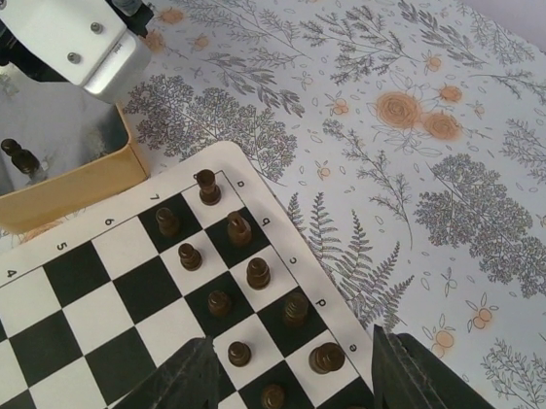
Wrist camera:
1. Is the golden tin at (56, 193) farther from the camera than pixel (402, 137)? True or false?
False.
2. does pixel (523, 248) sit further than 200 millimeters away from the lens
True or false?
True.
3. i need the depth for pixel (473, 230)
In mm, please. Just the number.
322
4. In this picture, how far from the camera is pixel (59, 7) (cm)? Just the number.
22.4
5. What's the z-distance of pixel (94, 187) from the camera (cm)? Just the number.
31.0
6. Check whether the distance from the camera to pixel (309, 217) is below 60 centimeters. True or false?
True.
